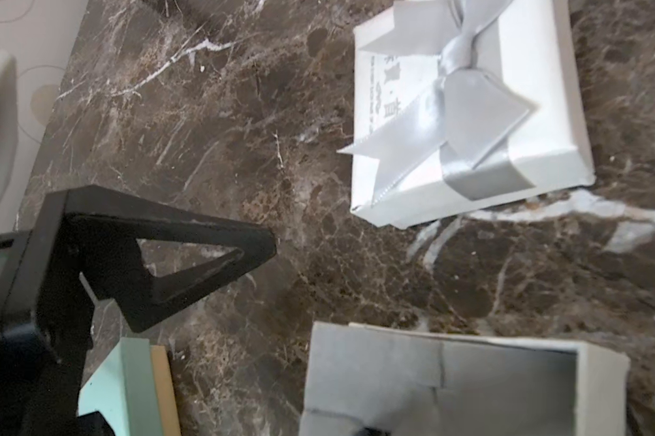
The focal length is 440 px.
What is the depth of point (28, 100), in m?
0.582
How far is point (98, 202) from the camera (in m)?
0.173
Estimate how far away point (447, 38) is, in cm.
13.7
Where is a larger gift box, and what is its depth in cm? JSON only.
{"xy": [539, 161], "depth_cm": 11.8}
